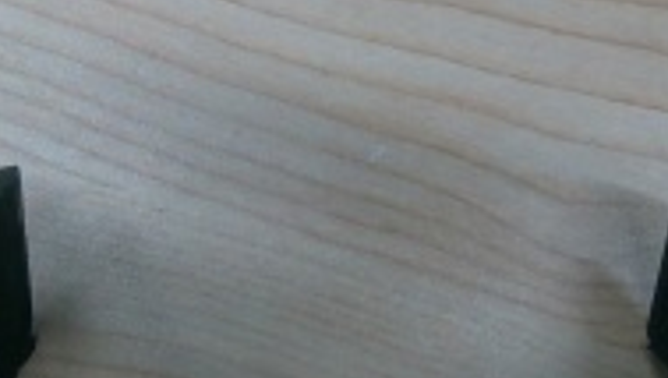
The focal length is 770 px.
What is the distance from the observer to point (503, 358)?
0.10 metres

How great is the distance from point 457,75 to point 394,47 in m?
0.01

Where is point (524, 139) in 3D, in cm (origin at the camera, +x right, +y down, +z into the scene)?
(2.8, -0.7, 11.7)

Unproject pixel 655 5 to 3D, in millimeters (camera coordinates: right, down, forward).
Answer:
(52, -30, 131)

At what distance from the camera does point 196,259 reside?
0.343 feet

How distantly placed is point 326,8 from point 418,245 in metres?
0.04

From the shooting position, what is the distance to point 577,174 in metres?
0.12

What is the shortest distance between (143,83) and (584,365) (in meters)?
0.07

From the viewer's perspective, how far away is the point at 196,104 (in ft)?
0.38

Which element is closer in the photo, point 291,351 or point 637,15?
point 291,351

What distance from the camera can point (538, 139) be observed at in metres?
0.12

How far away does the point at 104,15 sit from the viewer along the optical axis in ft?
0.40

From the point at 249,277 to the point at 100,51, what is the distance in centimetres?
4.5

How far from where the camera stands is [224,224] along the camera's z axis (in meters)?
0.11

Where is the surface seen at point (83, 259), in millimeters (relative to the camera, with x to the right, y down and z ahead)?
(-35, 10, 103)

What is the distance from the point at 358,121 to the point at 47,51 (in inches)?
1.98

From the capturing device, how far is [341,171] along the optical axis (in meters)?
0.11

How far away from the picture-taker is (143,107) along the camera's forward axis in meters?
0.12

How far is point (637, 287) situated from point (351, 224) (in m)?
0.04
